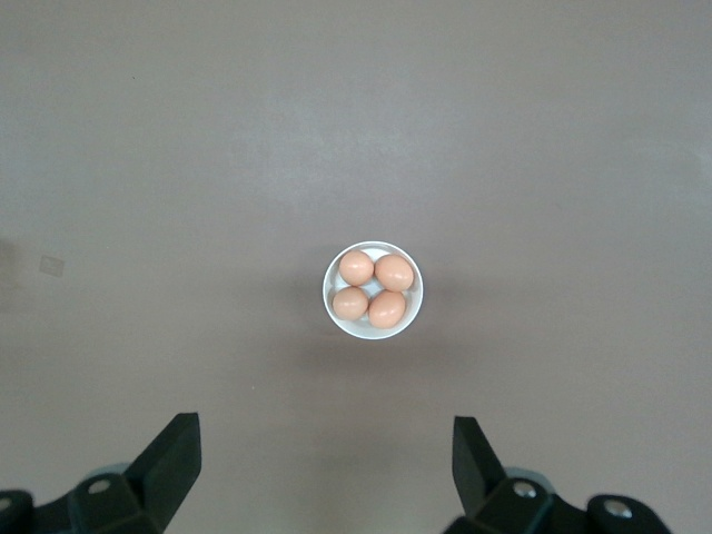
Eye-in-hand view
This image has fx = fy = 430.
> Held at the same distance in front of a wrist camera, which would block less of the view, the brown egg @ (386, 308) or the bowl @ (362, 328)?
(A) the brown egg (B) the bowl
(A) the brown egg
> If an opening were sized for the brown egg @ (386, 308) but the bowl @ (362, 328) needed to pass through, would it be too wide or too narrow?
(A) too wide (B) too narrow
(B) too narrow
